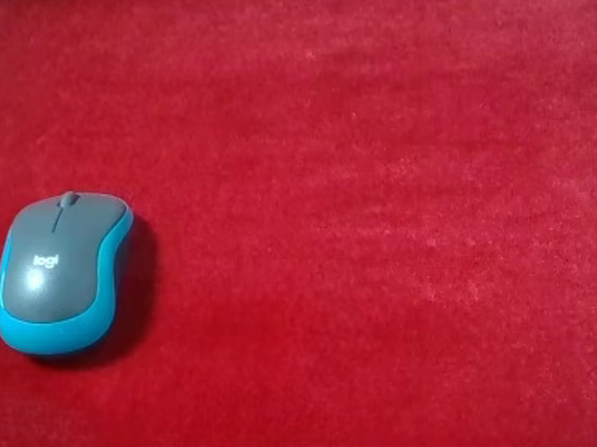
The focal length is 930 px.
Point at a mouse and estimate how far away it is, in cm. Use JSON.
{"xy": [64, 244], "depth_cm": 42.4}
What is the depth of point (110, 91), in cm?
54.4
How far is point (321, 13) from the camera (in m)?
0.57
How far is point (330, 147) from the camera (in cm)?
49.7
